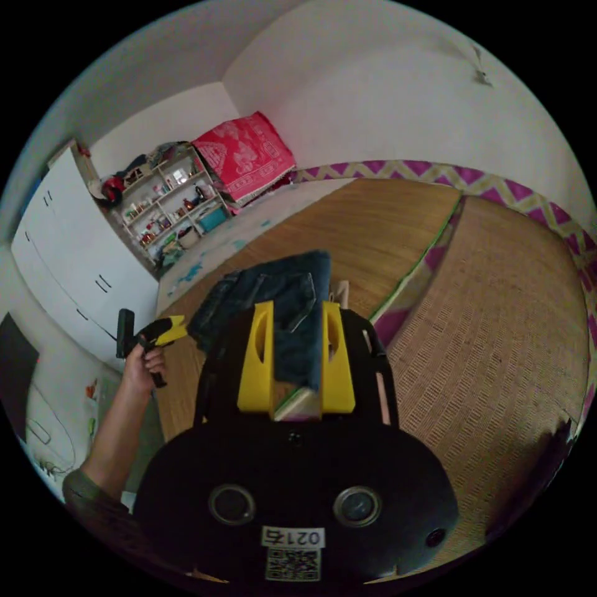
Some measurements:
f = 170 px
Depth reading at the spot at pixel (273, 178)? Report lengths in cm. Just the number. 199.2
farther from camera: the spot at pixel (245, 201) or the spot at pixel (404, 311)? spot at pixel (245, 201)
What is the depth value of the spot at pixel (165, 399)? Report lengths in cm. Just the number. 51.0
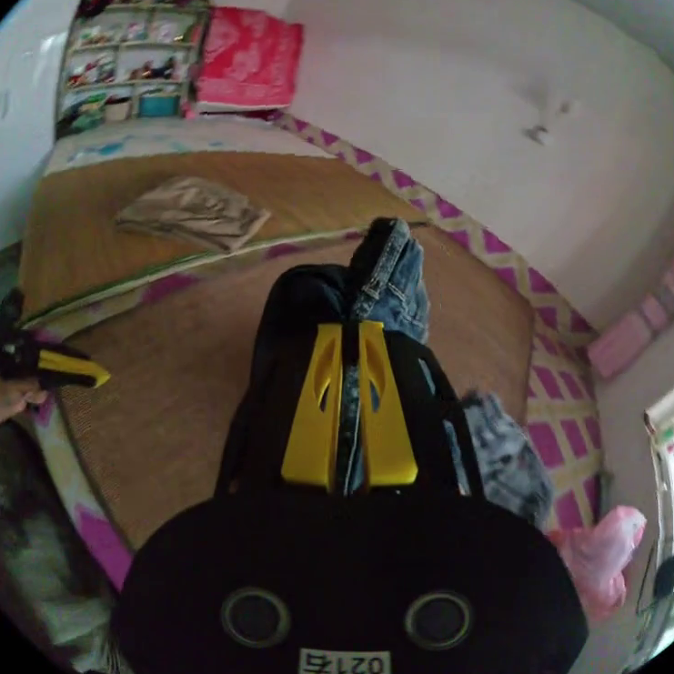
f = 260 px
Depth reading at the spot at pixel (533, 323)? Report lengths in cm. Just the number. 129.8
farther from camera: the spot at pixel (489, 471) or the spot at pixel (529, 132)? spot at pixel (529, 132)
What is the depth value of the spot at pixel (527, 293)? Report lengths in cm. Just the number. 150.6
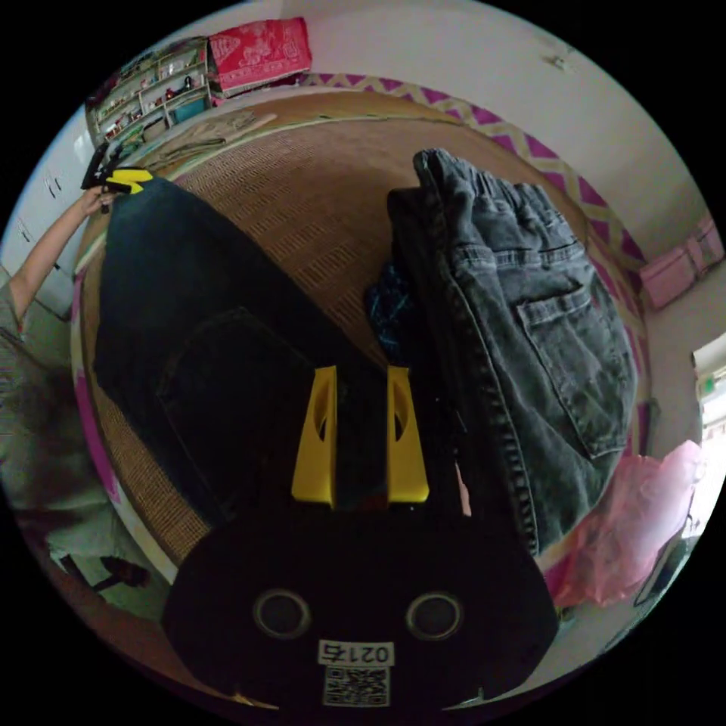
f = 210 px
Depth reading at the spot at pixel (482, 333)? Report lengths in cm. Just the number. 13.1
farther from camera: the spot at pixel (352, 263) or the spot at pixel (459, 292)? spot at pixel (352, 263)
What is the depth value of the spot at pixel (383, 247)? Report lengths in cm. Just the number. 29.5
